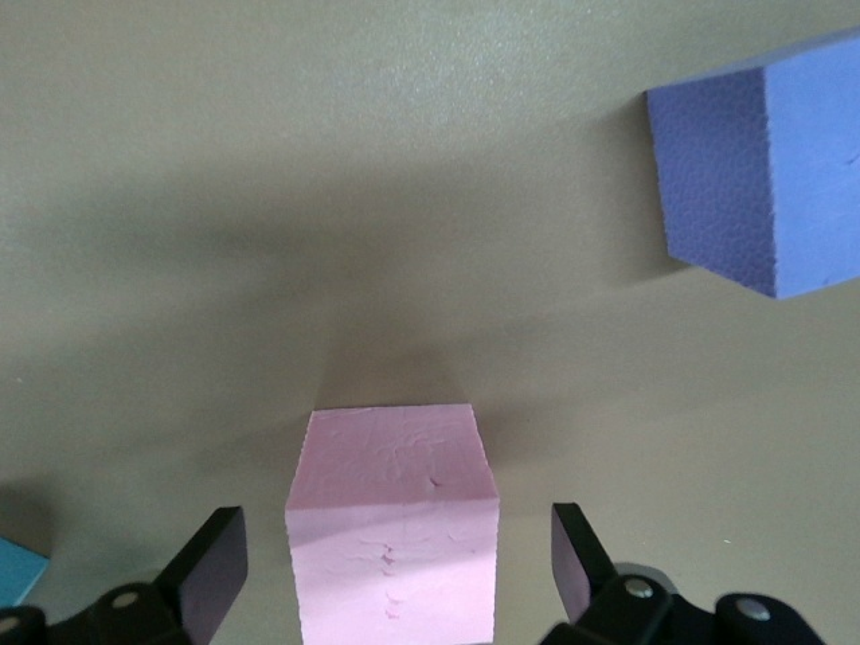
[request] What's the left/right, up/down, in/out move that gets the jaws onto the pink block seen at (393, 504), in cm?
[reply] 0.1 cm left, then 1.2 cm up, then 1.8 cm back
